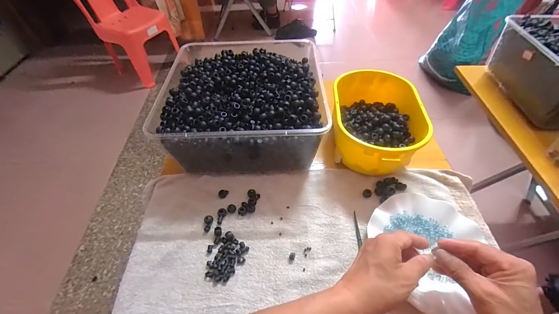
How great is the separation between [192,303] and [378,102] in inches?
21.79

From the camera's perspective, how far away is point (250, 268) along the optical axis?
398 millimetres

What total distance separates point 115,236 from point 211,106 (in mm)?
782

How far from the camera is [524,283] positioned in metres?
0.27

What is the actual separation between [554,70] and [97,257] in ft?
4.57

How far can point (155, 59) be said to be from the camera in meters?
1.55

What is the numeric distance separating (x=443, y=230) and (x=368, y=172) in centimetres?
15.4

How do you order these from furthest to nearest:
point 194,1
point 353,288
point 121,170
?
point 194,1
point 121,170
point 353,288

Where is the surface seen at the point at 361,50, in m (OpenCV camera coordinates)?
(0.629, -0.814, 1.924)

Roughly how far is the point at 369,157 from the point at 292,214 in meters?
0.17

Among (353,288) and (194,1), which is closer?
(353,288)

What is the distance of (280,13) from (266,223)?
2.28m

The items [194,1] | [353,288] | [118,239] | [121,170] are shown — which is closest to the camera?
[353,288]

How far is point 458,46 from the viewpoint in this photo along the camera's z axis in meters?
1.27

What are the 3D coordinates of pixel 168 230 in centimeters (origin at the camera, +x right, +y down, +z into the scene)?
(-19.4, 12.8, 44.0)

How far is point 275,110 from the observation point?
0.45 m

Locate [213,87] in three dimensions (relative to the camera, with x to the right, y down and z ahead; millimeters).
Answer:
(-138, -145, 521)

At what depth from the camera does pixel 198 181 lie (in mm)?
492

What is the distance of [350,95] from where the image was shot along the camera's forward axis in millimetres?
594

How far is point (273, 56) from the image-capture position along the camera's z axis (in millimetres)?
556

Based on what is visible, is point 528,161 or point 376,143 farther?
point 528,161

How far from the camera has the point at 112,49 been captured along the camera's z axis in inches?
64.68

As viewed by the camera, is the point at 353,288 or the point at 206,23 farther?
the point at 206,23
